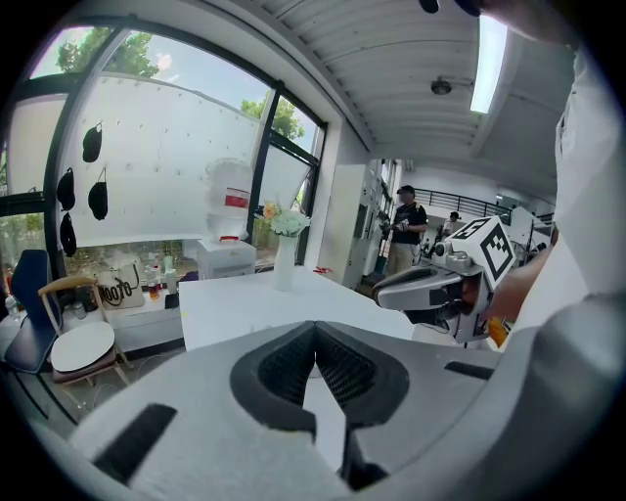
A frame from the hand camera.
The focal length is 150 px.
Comparing the spot at pixel <295, 320> and the spot at pixel <421, 199>, the smaller distance from the camera belongs to the spot at pixel <295, 320>.
Comparing the spot at pixel <224, 161> and the spot at pixel <255, 183>, the smaller distance from the camera belongs to the spot at pixel <224, 161>.
Comparing the spot at pixel <309, 200> and the spot at pixel <276, 181>, the smaller distance from the camera belongs to the spot at pixel <276, 181>.
The distance separating the spot at pixel <421, 199> and the spot at pixel <255, 183> is roughly 766 centimetres.
